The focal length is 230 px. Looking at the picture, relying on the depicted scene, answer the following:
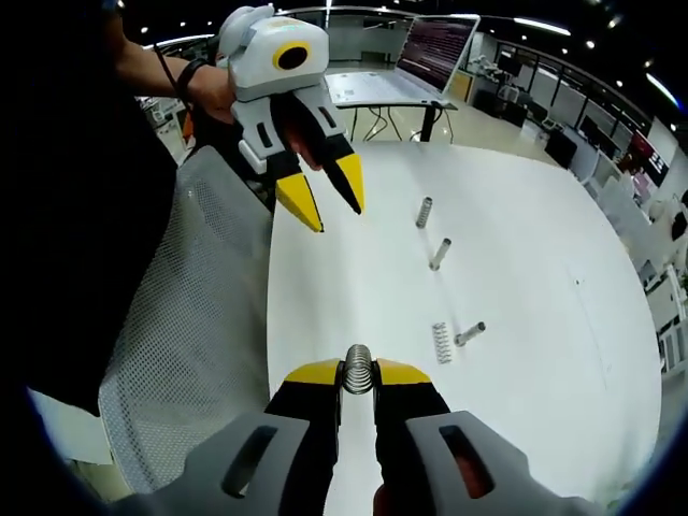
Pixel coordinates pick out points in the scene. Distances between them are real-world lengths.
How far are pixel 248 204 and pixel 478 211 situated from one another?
422 millimetres

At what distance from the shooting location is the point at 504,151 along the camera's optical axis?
7.555 ft

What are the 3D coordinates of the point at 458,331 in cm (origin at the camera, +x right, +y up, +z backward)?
(13.7, -8.9, -26.4)

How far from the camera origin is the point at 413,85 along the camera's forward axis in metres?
0.450

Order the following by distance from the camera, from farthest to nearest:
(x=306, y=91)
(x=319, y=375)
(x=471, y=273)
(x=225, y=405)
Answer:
(x=471, y=273) > (x=225, y=405) > (x=306, y=91) > (x=319, y=375)

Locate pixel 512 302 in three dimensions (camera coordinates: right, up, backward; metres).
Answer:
(0.245, -0.061, -0.285)

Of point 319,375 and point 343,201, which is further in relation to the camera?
point 343,201

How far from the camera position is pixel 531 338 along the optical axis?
25.1cm

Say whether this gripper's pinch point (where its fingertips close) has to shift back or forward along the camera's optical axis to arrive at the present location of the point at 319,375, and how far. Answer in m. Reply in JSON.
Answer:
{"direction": "back", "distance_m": 0.034}

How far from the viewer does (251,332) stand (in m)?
0.302

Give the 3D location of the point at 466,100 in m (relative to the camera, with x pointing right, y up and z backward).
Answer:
(2.352, 3.374, -3.402)

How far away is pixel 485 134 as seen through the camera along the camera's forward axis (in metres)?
2.543

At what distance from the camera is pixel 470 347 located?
251 millimetres

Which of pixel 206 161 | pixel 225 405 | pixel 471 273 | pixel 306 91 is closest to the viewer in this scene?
pixel 306 91

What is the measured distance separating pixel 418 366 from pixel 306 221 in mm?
203

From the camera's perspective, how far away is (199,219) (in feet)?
0.778

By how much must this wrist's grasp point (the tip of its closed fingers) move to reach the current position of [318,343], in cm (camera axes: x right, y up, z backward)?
(-4.4, -3.3, -13.0)

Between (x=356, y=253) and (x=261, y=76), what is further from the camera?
(x=356, y=253)

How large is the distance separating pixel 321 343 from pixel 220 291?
148 millimetres

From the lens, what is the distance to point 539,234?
0.371m

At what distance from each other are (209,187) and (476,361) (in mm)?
419

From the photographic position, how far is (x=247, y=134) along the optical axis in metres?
0.142

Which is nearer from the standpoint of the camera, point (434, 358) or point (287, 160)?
point (287, 160)

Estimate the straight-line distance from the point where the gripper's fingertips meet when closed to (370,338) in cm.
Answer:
13.9

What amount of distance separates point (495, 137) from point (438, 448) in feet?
12.580

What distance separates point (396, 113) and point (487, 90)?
8.311ft

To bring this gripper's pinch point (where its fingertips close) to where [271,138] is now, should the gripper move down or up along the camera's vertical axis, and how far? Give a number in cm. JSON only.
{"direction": "up", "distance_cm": 15.8}
